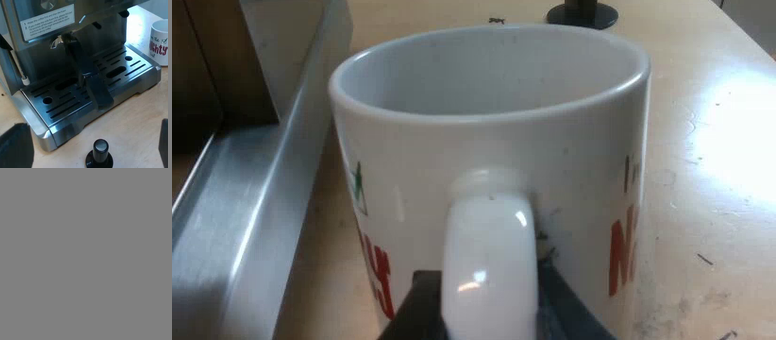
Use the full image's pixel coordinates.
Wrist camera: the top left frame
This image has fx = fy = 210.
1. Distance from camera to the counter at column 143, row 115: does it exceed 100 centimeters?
no
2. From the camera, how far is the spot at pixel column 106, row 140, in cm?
41.9 centimeters
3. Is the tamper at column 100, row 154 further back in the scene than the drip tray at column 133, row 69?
no
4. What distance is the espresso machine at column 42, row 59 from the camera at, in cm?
41.9 centimeters
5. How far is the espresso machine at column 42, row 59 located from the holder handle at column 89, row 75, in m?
0.182 meters
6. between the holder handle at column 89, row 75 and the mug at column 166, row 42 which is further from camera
the mug
